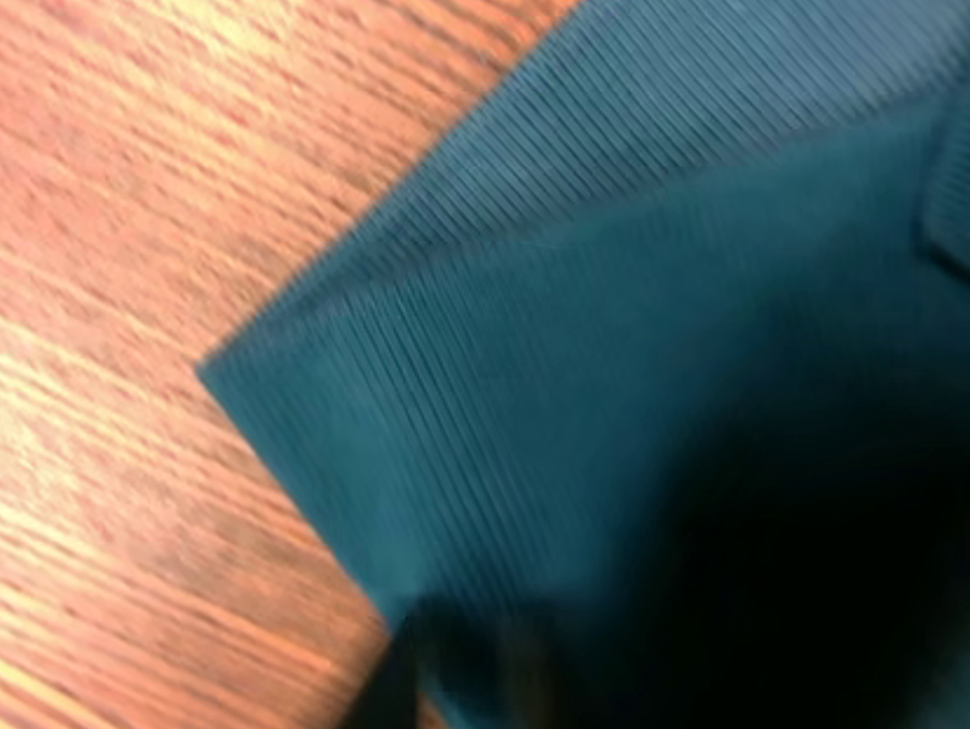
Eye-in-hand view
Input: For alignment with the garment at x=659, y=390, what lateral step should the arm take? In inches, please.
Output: right: 1.0 inches
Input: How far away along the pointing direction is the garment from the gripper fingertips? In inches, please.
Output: 0.9 inches
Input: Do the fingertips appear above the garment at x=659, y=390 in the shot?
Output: no
